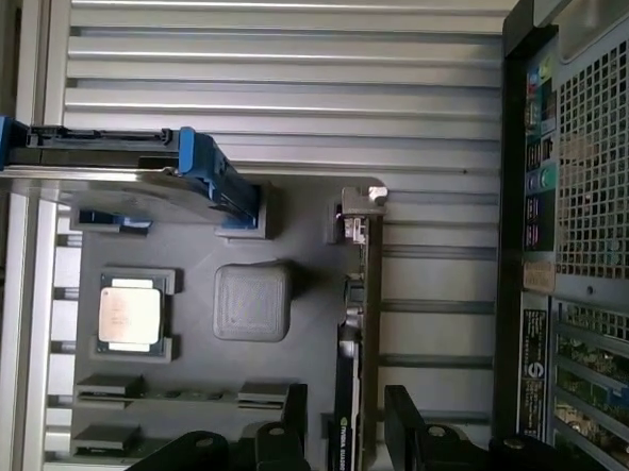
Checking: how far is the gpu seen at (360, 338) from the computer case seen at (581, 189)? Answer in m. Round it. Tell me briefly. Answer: About 0.15 metres apart.
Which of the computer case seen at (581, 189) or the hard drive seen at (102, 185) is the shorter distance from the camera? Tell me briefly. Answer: That's the hard drive.
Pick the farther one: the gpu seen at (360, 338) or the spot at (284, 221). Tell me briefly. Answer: That would be the spot at (284, 221).
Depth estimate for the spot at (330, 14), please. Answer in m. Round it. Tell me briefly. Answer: The camera is 0.32 metres from the spot at (330, 14).
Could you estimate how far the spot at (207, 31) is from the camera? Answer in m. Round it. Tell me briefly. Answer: Approximately 0.32 metres.
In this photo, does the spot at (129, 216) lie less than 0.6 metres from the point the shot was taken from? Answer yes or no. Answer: Yes.
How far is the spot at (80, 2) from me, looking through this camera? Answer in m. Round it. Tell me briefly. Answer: Close to 0.32 metres.
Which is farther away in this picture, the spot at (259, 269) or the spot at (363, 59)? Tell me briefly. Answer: My answer is the spot at (363, 59).
